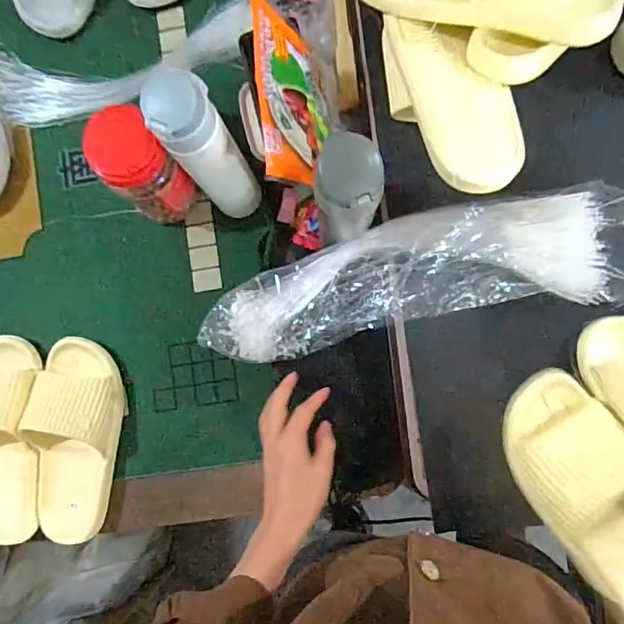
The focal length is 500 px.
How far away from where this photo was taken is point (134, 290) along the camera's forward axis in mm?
739

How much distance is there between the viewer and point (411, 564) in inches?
14.20

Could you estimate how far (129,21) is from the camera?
0.803 meters

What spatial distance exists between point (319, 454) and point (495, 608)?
20.0 cm

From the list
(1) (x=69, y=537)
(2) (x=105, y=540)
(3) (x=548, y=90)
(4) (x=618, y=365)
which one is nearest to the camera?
(4) (x=618, y=365)

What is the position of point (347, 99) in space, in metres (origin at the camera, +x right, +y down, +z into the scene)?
(0.046, -0.256, 0.665)

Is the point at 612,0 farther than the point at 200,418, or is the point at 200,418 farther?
the point at 200,418

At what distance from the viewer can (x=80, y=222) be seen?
77.2 cm

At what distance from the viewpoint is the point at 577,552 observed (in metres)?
0.420

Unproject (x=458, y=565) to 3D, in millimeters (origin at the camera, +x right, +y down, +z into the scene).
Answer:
(120, 209, 381)

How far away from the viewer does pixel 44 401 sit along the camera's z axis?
0.657 m

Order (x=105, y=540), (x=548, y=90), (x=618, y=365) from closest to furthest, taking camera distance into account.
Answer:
(x=618, y=365)
(x=548, y=90)
(x=105, y=540)

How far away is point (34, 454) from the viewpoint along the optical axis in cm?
67.0

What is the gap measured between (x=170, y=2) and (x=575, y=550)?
0.870 meters

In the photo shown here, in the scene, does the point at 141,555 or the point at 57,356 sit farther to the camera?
the point at 141,555

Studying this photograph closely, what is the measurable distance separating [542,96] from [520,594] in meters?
0.491

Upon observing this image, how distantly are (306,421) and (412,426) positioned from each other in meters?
0.128

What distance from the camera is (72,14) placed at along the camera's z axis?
79.5 centimetres

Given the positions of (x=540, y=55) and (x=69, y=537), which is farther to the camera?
(x=69, y=537)

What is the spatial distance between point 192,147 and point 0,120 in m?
0.433

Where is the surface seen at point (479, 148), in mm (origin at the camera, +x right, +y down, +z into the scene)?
(154, -145, 477)

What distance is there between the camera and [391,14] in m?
0.554

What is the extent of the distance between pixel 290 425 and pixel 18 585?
2.321 ft
